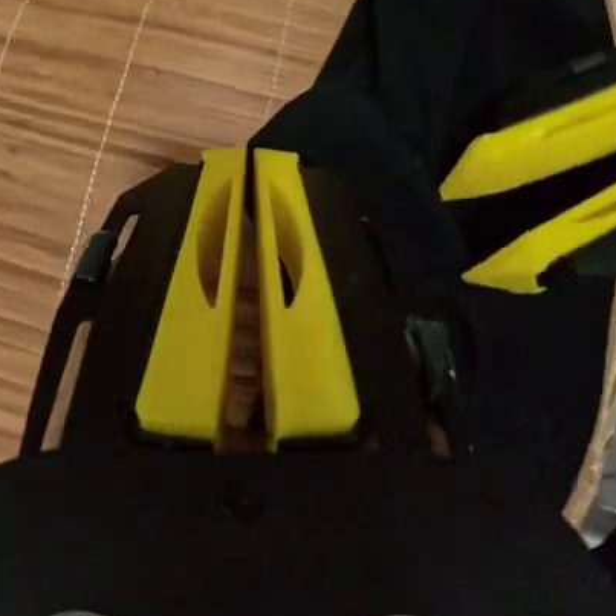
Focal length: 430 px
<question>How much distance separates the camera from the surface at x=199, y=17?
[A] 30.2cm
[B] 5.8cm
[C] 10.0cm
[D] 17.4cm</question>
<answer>D</answer>
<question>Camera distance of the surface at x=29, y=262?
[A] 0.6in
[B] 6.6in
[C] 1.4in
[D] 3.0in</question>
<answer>B</answer>
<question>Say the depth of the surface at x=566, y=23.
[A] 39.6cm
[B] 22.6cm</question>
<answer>B</answer>
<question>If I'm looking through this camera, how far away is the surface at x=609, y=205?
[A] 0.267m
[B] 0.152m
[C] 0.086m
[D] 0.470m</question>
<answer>B</answer>
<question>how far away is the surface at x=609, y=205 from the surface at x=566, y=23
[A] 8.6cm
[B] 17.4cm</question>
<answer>B</answer>
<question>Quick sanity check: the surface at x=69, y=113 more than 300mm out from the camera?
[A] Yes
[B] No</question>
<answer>B</answer>
